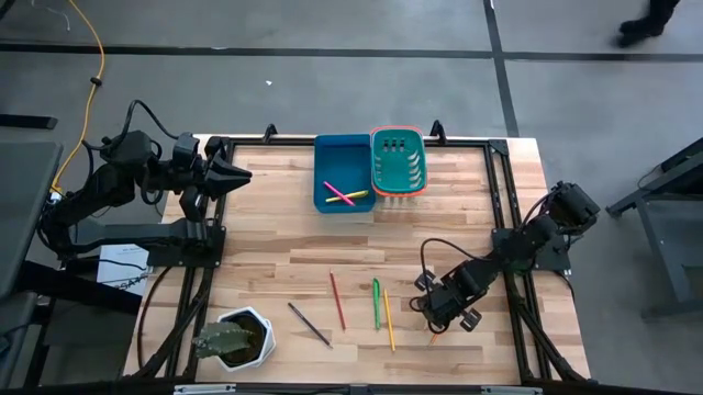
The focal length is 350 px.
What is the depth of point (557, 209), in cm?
69.7
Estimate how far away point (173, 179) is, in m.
0.638
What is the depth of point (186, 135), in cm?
62.1
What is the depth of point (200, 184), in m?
0.628
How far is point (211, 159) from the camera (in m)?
0.690
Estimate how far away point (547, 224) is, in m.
0.649
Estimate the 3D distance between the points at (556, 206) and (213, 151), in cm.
69.8
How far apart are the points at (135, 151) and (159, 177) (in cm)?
7.8
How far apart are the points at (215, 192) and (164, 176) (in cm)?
9.4
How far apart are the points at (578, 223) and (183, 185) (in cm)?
74.4
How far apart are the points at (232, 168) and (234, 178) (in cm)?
2.8
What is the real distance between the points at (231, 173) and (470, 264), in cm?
51.9
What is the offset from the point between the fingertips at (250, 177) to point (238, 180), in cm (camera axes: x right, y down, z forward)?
-1.8, 0.7, -1.5
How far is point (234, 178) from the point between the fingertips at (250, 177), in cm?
3.1
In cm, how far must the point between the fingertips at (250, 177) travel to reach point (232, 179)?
3.6
